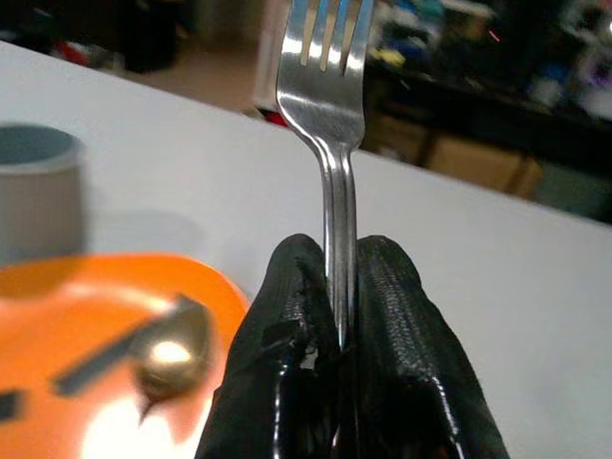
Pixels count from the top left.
Looking through the camera, the silver fork at (328, 78) is about 12.3 centimetres away.
Between the spot at pixel (322, 167) and the spot at pixel (202, 298), the one more in the foreground is the spot at pixel (322, 167).
From where the picture was taken, the spot at pixel (226, 308) is about 25.3 centimetres away.
Between the spot at pixel (44, 402) and the spot at pixel (140, 305), the one closer to the camera is the spot at pixel (44, 402).
Measured from the camera, the spot at pixel (62, 204) is 26.1 centimetres away.
The silver fork at (328, 78) lies at a distance from the spot at pixel (202, 298) of about 18.0 centimetres.
The spot at pixel (185, 308) is at a depth of 24.4 centimetres.
